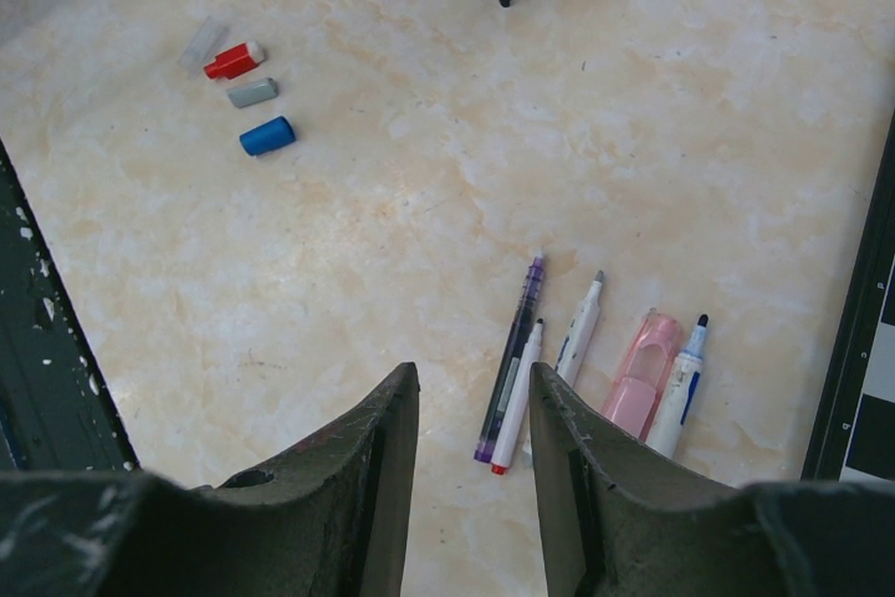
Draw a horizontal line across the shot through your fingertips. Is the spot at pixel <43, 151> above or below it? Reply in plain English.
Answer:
In the shot, the spot at pixel <43, 151> is above the fingertips.
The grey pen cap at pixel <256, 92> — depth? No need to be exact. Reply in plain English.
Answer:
About 354 millimeters from the camera.
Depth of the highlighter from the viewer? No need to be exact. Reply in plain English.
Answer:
Estimated at 284 millimeters.
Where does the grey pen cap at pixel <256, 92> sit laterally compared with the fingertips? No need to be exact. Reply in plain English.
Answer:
It comes to 150 millimeters left.
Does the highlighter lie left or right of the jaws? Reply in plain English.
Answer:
Right, as far as I can tell.
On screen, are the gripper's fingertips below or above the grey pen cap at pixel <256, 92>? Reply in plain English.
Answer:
The gripper's fingertips appear below the grey pen cap at pixel <256, 92> in the shot.
